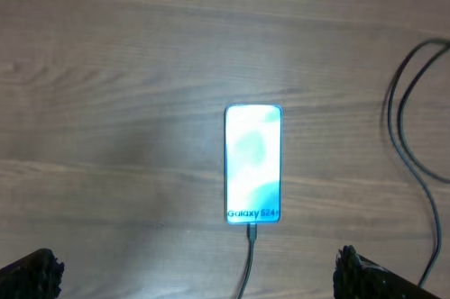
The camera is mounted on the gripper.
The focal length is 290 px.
* **jaw tips to the phone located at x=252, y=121 forward along the tool axis:** 304 mm
* **lateral move to align with the phone:** 69 mm right
